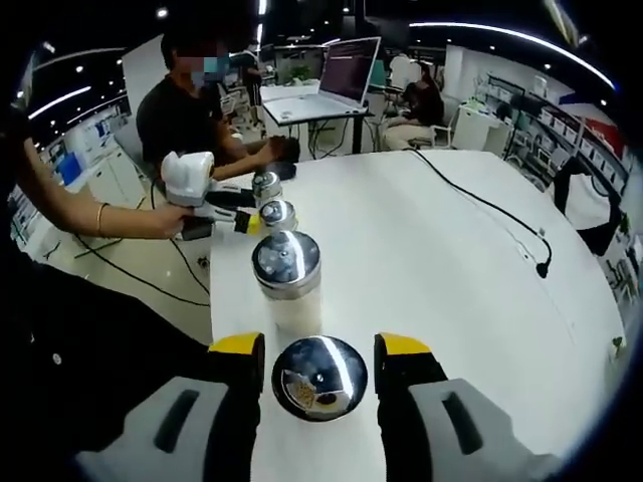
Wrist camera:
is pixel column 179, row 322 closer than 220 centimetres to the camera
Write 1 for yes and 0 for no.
1

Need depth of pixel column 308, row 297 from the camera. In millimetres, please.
about 169 millimetres

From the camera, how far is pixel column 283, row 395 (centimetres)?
about 9.1 centimetres

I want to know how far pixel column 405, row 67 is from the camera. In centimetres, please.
about 241.5 centimetres

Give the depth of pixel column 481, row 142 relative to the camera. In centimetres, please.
about 231.6 centimetres

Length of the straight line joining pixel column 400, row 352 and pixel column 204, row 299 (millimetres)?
about 1246 millimetres

